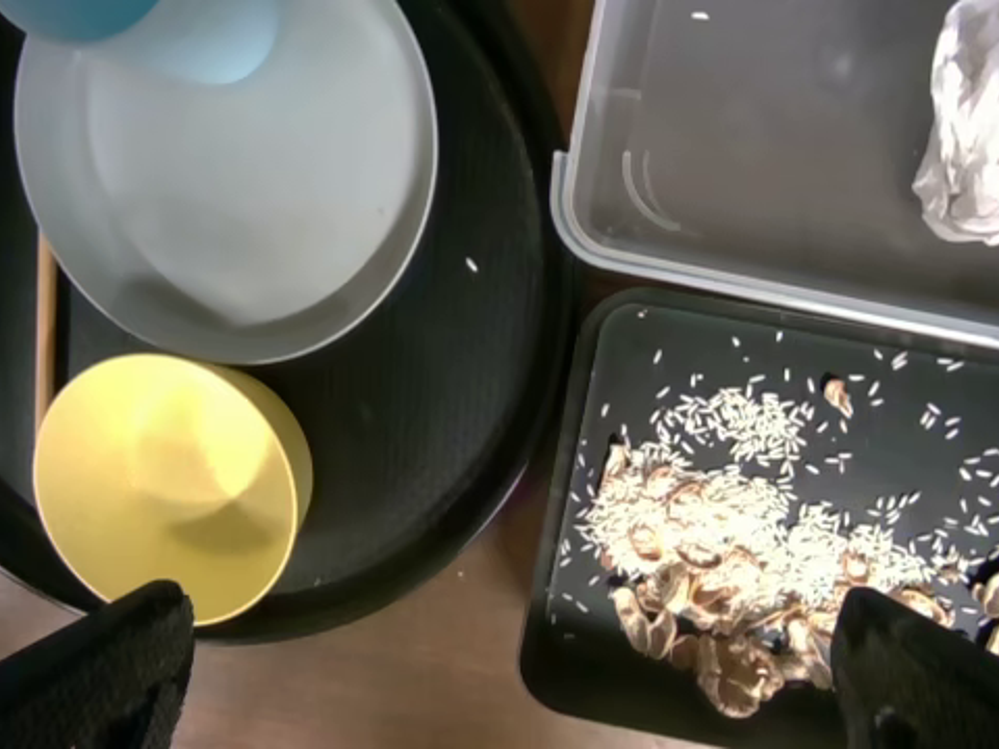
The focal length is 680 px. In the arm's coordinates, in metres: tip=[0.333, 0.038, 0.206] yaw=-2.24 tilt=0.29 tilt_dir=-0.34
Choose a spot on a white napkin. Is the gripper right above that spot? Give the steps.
White napkin: pixel (985, 136)
Where the gripper would land: (556, 379)
Gap right in the picture ≈ 0.146 m
Gap up in the picture ≈ 0.094 m
Picture right, in the arm's axes = (cos(yaw), sin(yaw)) = (cos(-2.24), sin(-2.24)) = (-0.620, -0.784)
Picture up, in the arm's axes = (-sin(yaw), cos(yaw)) = (0.784, -0.620)
Move = gap right × picture right + gap up × picture up = 0.146 × (-0.620, -0.784) + 0.094 × (0.784, -0.620) = (-0.017, -0.173) m
Goal = tip + move = (0.333, 0.038) + (-0.017, -0.173) = (0.316, -0.135) m
Distance to move = √((-0.017)² + (-0.173)²) = 0.174 m
Lined up (within 0.02 m)? 0.174 ≥ 0.02, so no
